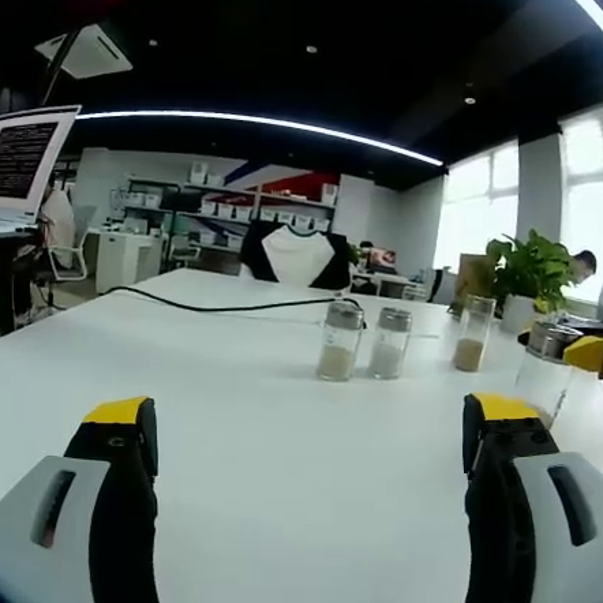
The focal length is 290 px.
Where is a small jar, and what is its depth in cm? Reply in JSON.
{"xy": [344, 324], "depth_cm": 32.5}
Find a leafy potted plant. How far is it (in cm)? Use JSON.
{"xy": [531, 270], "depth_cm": 75.7}
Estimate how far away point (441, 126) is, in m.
2.978
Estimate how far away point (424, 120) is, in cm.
296.1
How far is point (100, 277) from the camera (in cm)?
260.2
